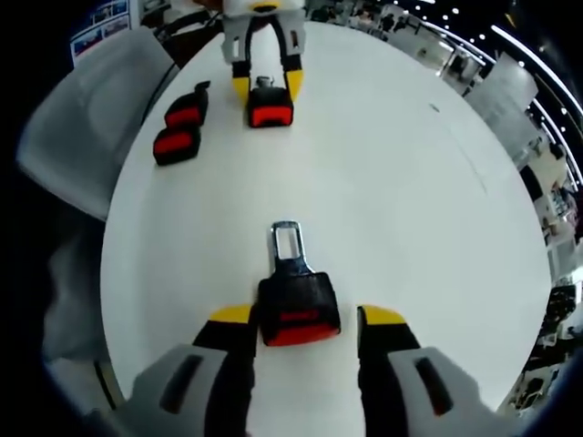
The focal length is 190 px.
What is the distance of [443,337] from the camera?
132 mm

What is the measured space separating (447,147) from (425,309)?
29.9cm

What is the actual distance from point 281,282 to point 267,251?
0.123 ft

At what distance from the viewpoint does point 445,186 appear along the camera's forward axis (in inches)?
8.36

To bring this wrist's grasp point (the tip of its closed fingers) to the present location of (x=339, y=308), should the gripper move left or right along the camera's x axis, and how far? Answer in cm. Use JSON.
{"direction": "right", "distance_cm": 2.8}

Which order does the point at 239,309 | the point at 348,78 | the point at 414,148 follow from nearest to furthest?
the point at 239,309 → the point at 414,148 → the point at 348,78

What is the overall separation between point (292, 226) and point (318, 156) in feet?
0.29

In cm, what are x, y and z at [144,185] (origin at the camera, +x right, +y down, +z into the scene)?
(-16.8, -4.1, 15.9)

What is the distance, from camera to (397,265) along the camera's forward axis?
0.516 feet

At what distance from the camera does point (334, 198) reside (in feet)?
0.58

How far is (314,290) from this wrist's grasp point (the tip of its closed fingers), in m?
0.02

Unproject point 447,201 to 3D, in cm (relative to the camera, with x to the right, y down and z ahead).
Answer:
(20.1, -2.9, 20.1)

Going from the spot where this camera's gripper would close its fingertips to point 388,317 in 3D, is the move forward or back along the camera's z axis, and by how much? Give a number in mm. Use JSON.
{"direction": "back", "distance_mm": 38}

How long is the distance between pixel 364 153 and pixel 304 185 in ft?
0.30

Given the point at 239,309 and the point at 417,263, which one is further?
the point at 417,263

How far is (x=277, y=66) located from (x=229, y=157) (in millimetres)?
287

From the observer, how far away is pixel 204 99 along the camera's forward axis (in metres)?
0.19

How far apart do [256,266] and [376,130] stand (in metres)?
0.23

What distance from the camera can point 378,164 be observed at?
0.20m

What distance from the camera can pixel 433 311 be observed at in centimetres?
14.2

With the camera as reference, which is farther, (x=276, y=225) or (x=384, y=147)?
(x=384, y=147)

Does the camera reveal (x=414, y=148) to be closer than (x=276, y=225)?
No

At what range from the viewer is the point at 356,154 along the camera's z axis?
8.08 inches

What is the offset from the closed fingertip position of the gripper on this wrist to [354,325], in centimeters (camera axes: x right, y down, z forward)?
(4.1, 2.0, 0.8)

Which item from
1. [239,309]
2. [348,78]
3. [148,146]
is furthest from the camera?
[348,78]

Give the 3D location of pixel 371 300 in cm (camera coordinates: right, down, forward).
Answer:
(6.1, 6.5, 14.2)

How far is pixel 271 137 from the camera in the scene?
0.20 m
